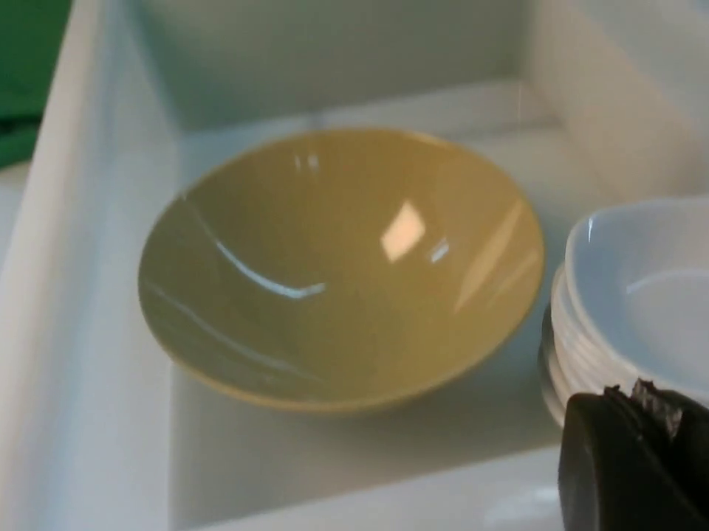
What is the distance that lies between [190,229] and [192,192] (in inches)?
1.00

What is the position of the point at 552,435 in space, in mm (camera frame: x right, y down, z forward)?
(109, 94, 365)

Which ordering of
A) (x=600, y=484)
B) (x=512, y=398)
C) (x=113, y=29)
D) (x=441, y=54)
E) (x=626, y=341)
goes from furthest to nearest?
(x=441, y=54) > (x=113, y=29) > (x=512, y=398) > (x=626, y=341) > (x=600, y=484)

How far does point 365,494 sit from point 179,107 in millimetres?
492

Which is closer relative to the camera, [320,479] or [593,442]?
[593,442]

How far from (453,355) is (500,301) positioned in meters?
0.04

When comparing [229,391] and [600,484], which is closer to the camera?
[600,484]

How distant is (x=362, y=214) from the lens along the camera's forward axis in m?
0.45

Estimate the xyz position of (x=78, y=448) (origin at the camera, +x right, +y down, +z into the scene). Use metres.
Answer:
(-0.106, 0.071, 0.259)

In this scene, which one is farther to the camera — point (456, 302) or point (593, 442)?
point (456, 302)

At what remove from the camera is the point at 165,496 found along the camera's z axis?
1.158 ft

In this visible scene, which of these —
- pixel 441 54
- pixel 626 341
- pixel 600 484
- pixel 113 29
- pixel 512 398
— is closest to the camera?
pixel 600 484

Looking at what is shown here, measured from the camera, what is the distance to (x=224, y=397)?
1.319ft

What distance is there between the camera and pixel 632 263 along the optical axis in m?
0.34

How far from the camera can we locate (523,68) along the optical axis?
0.64 meters

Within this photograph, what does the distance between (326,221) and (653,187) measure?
23.3 centimetres

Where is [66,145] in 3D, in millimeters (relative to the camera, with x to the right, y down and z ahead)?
(-147, -61, 347)

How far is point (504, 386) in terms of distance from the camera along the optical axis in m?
0.39

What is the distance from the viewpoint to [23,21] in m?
0.60

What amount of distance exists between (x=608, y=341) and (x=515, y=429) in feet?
0.30

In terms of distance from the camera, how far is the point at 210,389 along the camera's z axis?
1.336 ft

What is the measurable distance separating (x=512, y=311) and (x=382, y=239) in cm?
13.2

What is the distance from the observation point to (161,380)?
15.65 inches
